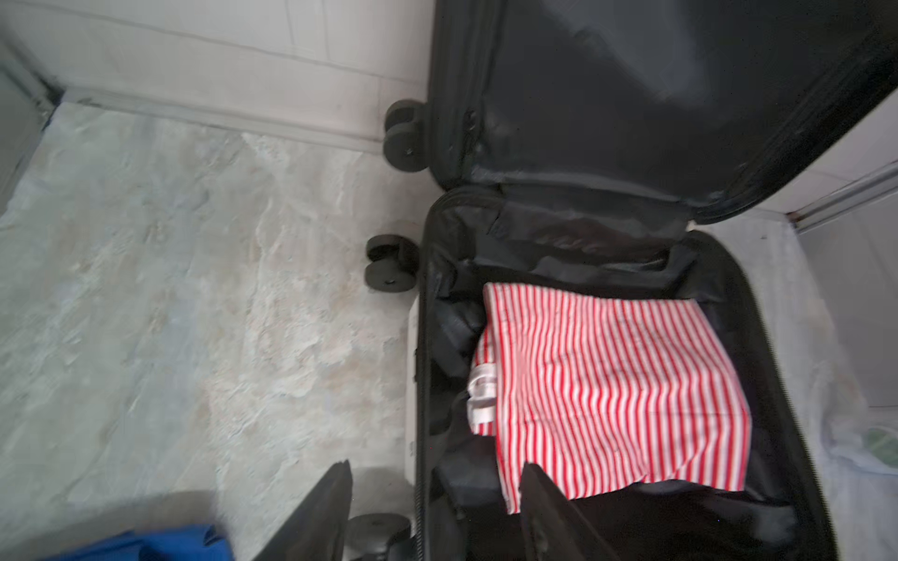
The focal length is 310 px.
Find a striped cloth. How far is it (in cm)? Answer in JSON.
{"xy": [622, 406], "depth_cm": 31.2}
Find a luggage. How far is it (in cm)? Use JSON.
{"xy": [609, 121], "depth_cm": 30.1}
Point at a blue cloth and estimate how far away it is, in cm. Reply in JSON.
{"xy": [191, 542], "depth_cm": 24.2}
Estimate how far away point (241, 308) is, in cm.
33.2
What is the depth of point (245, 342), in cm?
32.1
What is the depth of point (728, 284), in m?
0.358
